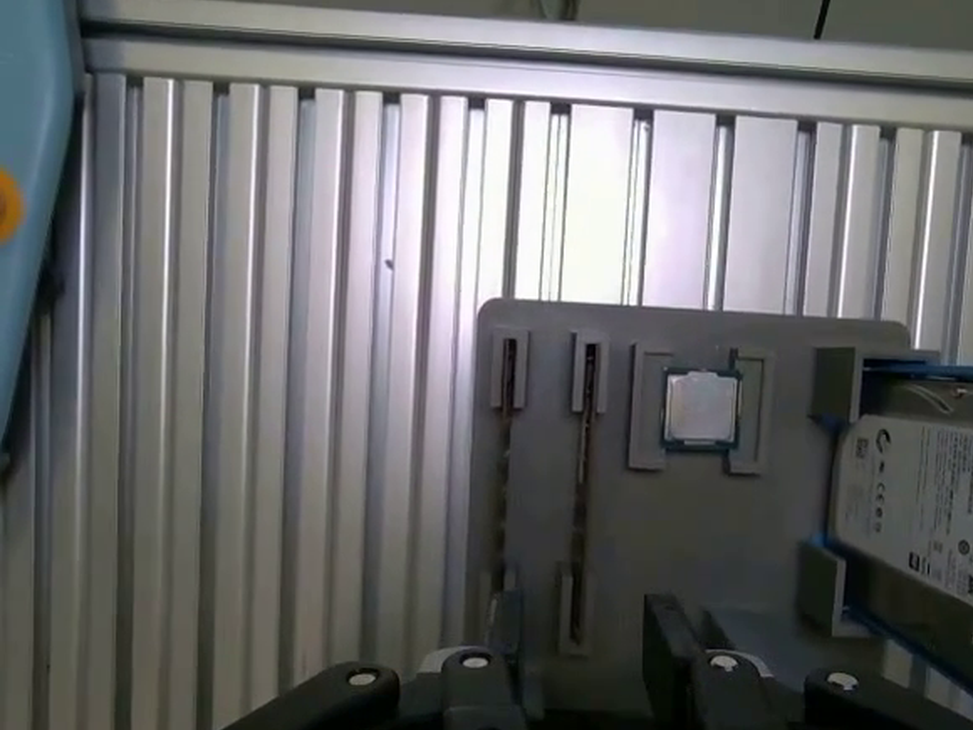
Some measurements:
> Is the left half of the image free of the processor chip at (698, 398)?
yes
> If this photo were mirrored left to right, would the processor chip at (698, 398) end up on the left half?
yes
